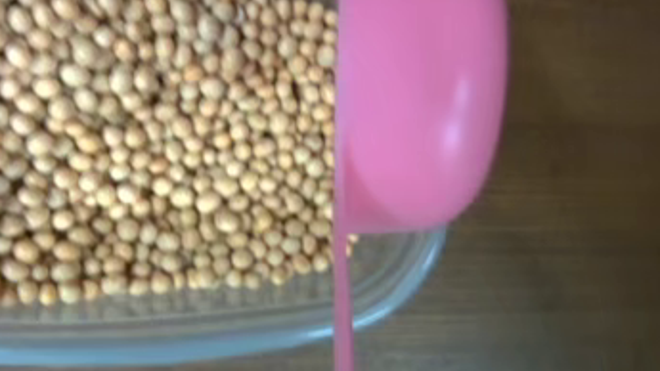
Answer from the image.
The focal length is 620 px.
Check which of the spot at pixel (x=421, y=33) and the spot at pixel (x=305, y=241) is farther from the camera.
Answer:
The spot at pixel (x=305, y=241).
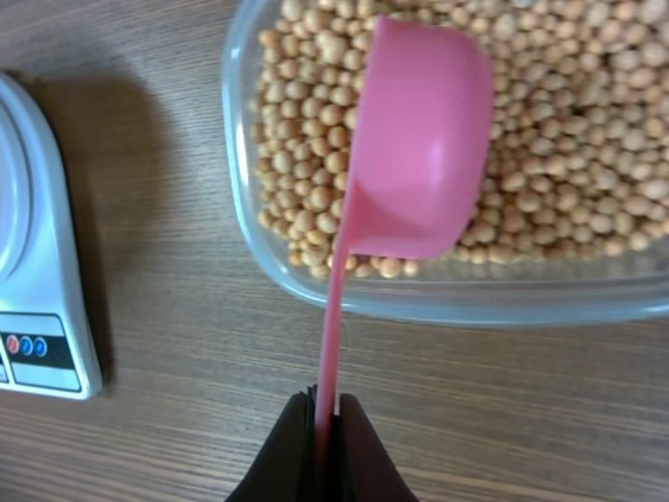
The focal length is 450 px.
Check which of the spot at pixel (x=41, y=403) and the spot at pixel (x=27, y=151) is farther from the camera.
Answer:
The spot at pixel (x=41, y=403).
